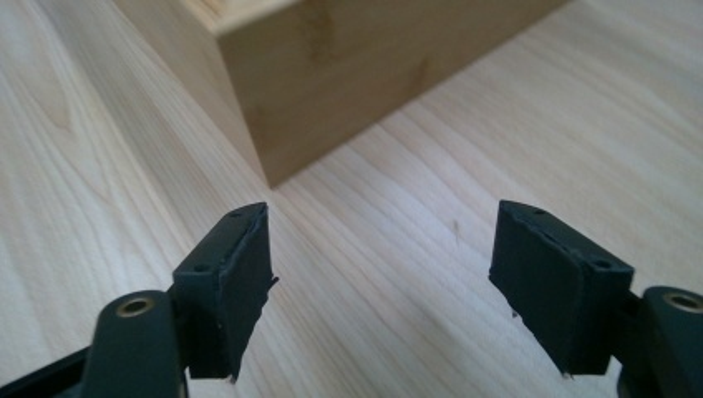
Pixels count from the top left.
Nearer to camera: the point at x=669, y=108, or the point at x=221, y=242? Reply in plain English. Of the two, the point at x=669, y=108 and the point at x=221, y=242, the one nearest the camera is the point at x=221, y=242.
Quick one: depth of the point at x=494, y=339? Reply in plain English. The camera's distance to the point at x=494, y=339 comes out to 12.2cm.
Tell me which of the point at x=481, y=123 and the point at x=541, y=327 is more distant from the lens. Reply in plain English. Ranking the point at x=481, y=123 and the point at x=541, y=327 by depth, the farther comes out as the point at x=481, y=123.
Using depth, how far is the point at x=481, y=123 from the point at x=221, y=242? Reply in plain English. The point at x=481, y=123 and the point at x=221, y=242 sit about 13.8cm from each other.
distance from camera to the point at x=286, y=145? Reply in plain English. The camera sees the point at x=286, y=145 at a depth of 13.8cm.
